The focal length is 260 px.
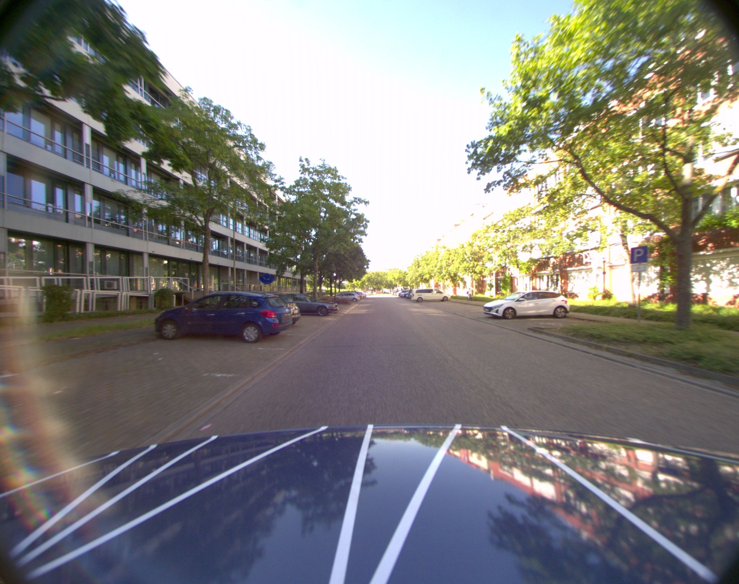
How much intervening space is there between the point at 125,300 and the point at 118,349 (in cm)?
1207

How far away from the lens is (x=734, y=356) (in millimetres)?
4912

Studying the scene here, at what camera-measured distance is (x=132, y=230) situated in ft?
64.4

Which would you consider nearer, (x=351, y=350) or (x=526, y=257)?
(x=351, y=350)

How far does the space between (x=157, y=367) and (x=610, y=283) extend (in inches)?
1058

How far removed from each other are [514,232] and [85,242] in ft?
98.2

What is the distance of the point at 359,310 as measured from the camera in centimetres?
2188

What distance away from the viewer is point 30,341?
300 inches

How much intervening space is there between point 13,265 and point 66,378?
50.5 ft

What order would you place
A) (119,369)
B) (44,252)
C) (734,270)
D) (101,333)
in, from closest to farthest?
(119,369) < (101,333) < (734,270) < (44,252)

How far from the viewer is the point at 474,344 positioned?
7808 millimetres

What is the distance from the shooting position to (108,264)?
18.1m

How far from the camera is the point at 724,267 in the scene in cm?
1340

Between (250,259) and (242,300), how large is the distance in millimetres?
31016

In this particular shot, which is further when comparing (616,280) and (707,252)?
(616,280)

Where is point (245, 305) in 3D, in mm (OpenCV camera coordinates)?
(-3749, 316, 7731)

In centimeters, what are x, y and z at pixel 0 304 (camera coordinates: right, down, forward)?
(-1567, 38, 1097)

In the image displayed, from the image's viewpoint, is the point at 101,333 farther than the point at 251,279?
No

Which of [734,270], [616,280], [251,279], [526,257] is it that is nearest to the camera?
[734,270]

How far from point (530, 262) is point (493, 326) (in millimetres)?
20473

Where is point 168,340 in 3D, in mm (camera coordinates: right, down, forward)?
(-6048, 1345, 7753)

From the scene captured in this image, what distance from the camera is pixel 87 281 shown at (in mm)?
13770

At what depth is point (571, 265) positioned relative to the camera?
23734 mm
